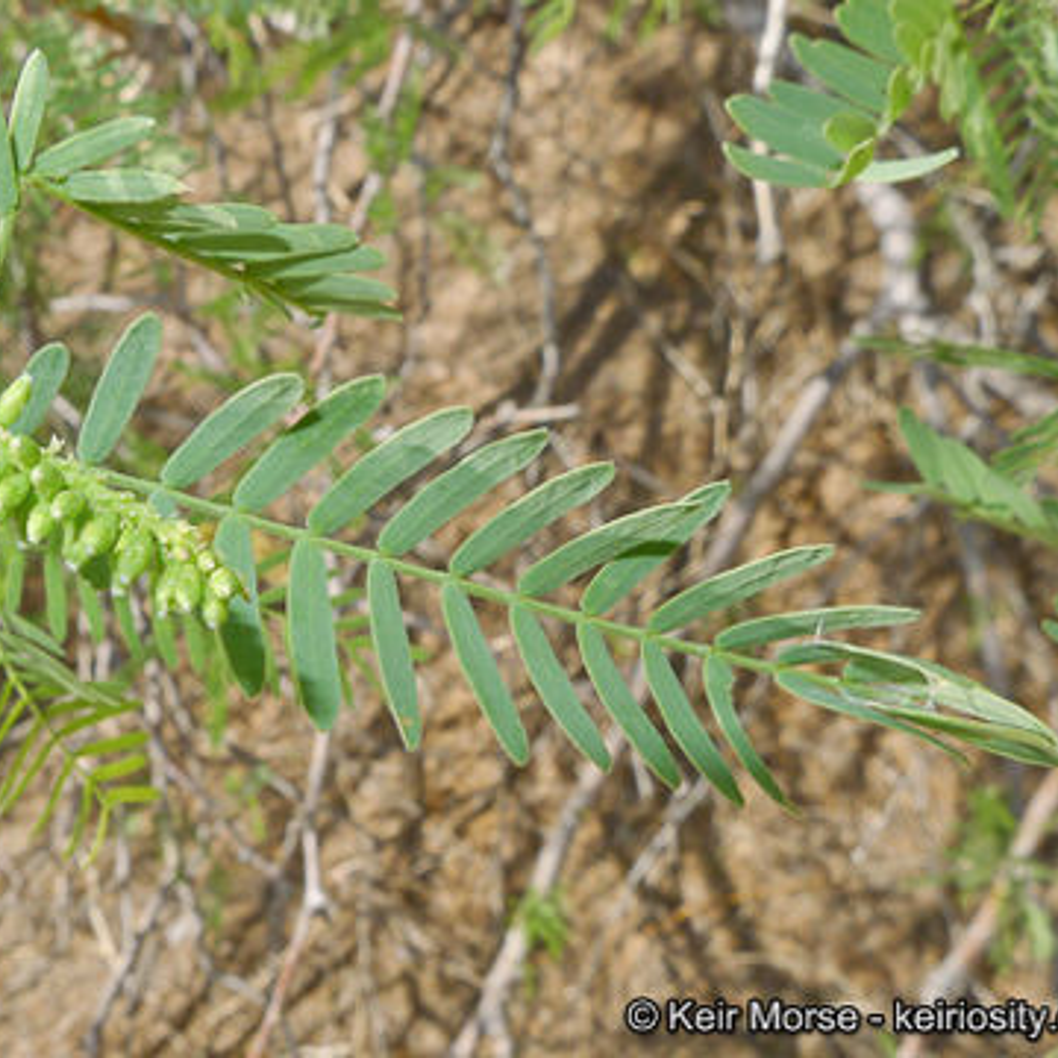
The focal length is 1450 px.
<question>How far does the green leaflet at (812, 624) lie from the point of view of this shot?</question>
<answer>Around 11.5 cm</answer>
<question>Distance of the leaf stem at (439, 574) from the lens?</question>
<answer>Around 11.5 cm</answer>
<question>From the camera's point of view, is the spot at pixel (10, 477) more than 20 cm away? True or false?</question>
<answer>False</answer>
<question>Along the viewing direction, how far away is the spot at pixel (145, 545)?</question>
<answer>Around 9.9 cm</answer>
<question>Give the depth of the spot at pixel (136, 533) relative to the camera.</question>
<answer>Around 10.0 cm</answer>
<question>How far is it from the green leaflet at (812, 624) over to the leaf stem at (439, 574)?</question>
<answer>Around 3.0 cm</answer>
